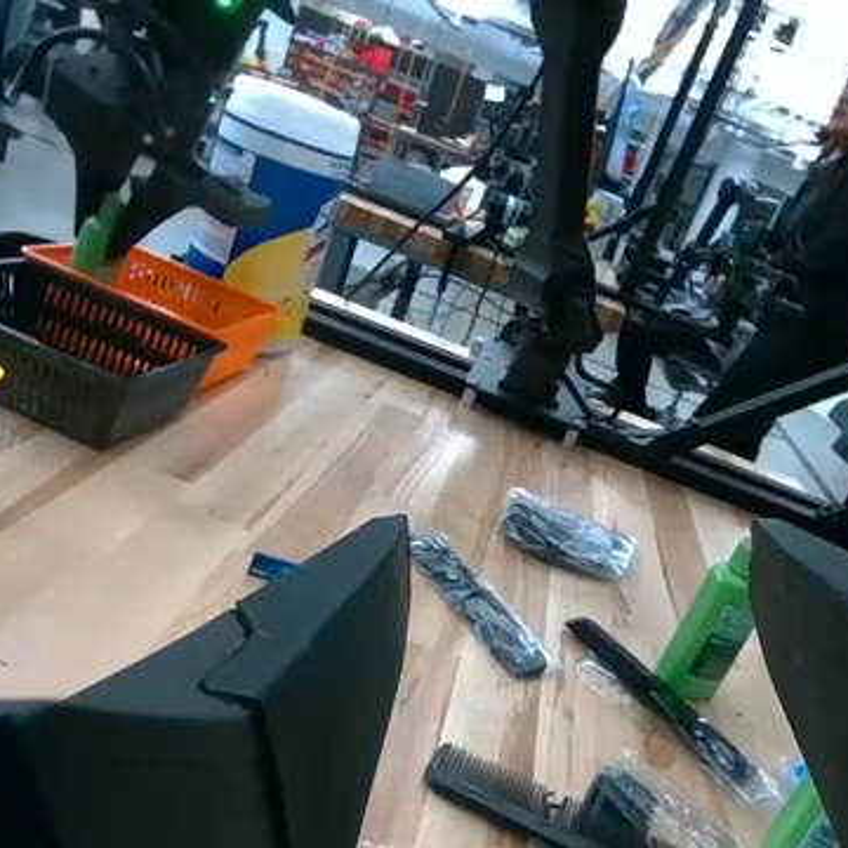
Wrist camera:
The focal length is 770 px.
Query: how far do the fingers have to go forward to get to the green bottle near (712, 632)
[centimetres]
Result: I'd say 26.0 cm.
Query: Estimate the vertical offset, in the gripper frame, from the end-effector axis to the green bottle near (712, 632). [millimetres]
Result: It's 191 mm down in the gripper's frame.
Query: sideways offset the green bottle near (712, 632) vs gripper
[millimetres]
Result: Close to 100 mm to the right.
